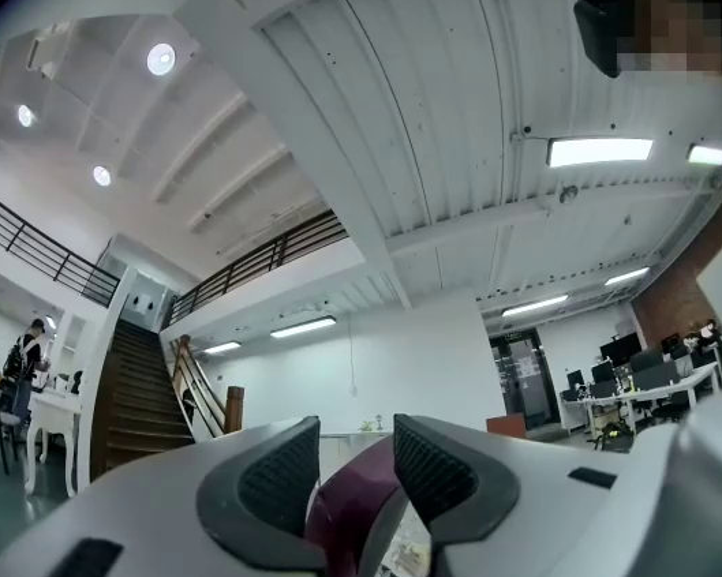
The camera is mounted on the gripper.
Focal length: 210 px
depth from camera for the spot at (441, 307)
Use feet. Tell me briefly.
Roughly 9.4 feet from the viewpoint.
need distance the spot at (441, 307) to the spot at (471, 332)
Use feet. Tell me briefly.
1.8 feet or so.
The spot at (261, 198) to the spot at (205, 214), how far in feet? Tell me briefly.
5.4 feet
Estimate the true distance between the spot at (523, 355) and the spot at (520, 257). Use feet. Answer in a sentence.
It's about 10.7 feet.
